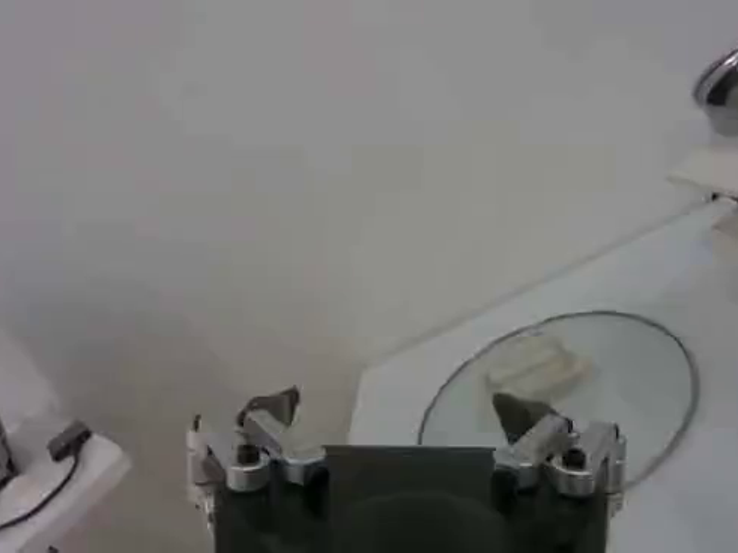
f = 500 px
In this picture, how far from the camera is the spot at pixel (x=589, y=401), in inches? Don't use digits.
=> Nineteen inches.
In this picture, how far from the camera is the spot at pixel (x=89, y=102), in inches? Don't use digits.
=> Twenty-eight inches.
In this picture, how far from the camera is the spot at pixel (x=38, y=501), in inches? Don't use digits.
=> Seventeen inches.
